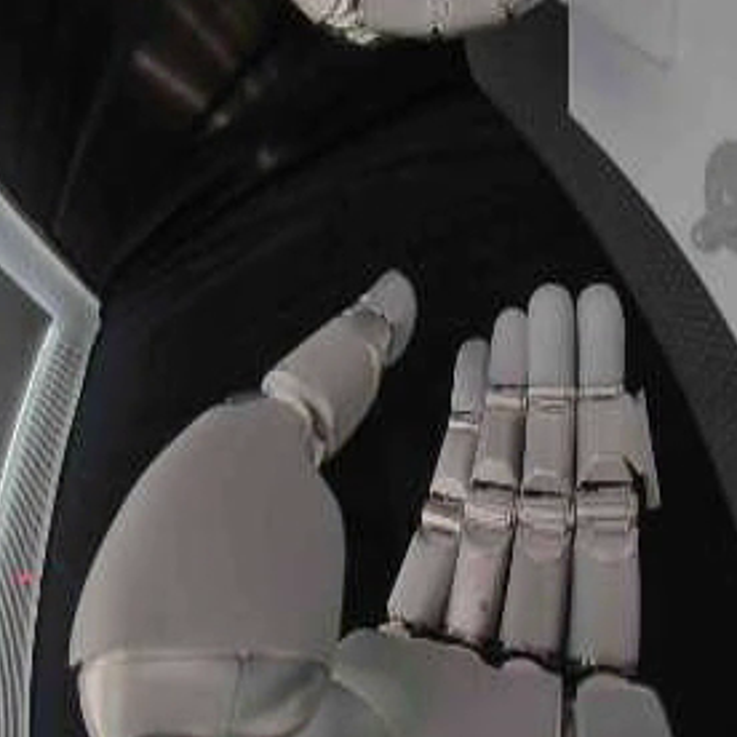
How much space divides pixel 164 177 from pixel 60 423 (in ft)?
3.532

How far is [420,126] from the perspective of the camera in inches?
50.48

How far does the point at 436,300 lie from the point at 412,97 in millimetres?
787

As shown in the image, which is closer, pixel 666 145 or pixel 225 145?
pixel 666 145

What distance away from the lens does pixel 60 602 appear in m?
1.076

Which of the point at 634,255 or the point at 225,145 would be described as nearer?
the point at 634,255

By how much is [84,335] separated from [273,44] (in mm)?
1513

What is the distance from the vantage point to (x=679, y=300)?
0.231 meters

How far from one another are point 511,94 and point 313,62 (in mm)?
1012

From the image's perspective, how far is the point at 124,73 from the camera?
3.548 ft

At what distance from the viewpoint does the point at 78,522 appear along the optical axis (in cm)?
119.1

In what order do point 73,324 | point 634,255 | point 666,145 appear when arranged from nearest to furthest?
point 666,145, point 634,255, point 73,324

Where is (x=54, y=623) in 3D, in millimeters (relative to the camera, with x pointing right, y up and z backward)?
(-1336, -810, -1046)

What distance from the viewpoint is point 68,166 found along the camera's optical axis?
127.5 cm

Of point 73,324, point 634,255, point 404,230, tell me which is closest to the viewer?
point 634,255

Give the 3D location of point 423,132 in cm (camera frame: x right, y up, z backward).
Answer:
(19.8, 70.1, -126.2)

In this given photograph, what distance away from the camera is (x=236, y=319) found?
121.8 centimetres

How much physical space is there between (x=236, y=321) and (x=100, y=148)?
0.965 metres

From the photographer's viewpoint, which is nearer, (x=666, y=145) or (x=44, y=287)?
(x=666, y=145)

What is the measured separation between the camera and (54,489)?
1334 millimetres

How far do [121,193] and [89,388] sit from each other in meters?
0.764

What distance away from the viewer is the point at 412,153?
1.232m

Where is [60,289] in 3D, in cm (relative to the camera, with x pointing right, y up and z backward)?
(-161.2, 38.4, -153.3)
